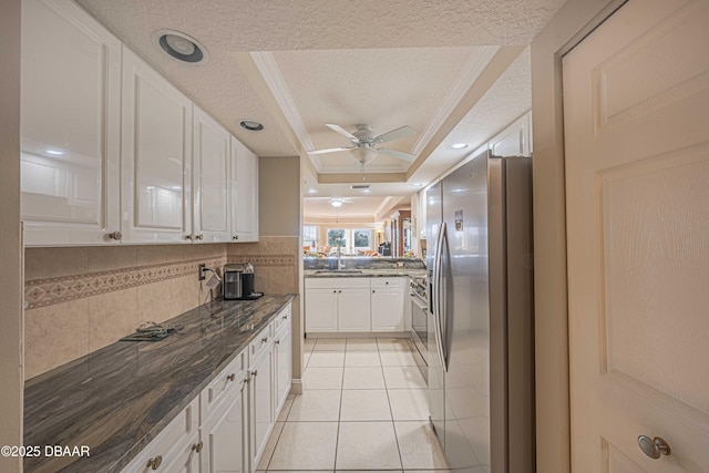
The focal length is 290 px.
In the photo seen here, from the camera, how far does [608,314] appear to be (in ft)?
2.91

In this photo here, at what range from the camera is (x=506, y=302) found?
4.00 ft

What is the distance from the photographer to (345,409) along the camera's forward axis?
7.97 feet

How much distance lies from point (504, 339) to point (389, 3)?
1.35 metres

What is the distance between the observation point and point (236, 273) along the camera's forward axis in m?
2.47

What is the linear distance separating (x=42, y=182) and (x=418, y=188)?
4468 mm

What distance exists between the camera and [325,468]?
182cm

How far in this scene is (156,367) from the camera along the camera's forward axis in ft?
3.89

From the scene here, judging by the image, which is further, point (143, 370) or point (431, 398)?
point (431, 398)

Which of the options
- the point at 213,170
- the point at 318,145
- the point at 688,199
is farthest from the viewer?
the point at 318,145

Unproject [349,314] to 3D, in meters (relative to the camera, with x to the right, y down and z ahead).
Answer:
(-0.07, 1.08, 4.10)

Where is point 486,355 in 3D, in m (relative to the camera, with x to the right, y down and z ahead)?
(0.55, 0.49, 1.23)

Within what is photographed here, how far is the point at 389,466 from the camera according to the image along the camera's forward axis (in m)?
1.81

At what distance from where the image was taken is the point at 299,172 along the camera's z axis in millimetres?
2824

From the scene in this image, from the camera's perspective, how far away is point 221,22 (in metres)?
1.09

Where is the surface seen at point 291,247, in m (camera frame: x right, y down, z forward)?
(-0.60, 0.11, 2.80)

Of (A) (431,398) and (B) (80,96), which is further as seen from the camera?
(A) (431,398)

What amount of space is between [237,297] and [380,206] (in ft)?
24.2

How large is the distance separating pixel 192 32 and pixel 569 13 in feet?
4.53

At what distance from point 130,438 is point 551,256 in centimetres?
144

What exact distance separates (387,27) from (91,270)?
1.66m

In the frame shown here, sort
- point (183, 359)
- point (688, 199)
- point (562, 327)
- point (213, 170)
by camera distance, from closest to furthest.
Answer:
1. point (688, 199)
2. point (562, 327)
3. point (183, 359)
4. point (213, 170)
